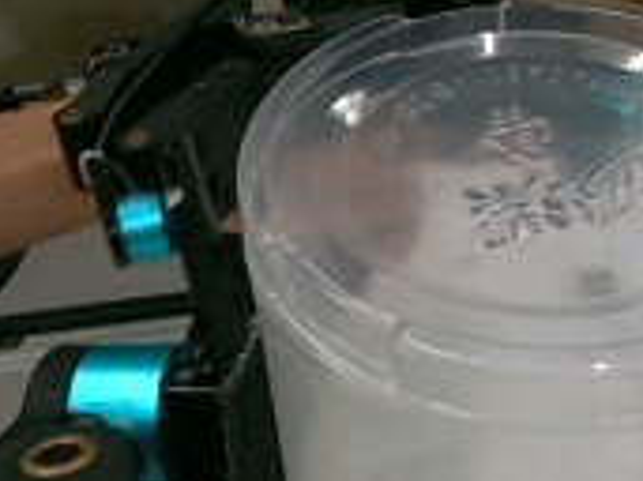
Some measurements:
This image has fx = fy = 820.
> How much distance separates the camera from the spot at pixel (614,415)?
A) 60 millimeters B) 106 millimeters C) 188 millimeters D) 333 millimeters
A
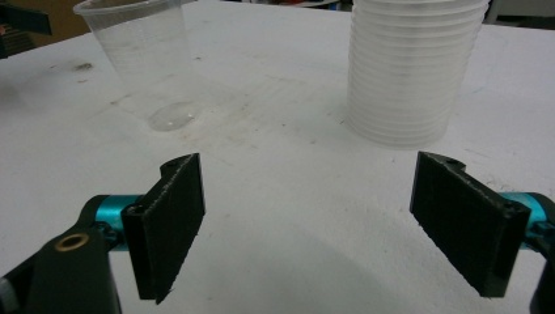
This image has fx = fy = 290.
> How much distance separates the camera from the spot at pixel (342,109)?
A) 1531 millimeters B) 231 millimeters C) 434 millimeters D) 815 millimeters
B
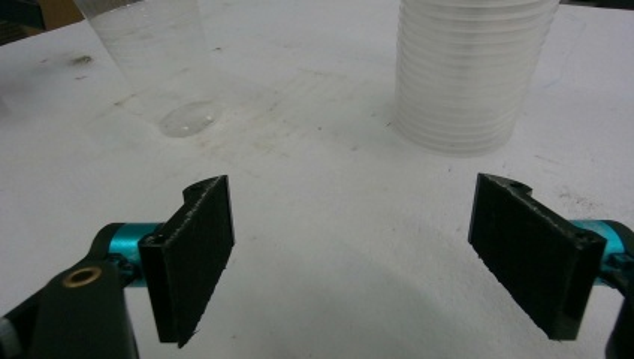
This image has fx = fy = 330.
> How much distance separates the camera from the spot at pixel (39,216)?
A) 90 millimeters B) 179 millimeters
B
